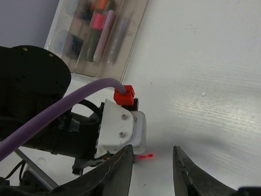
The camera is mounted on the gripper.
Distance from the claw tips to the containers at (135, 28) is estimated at 36.8 centimeters.
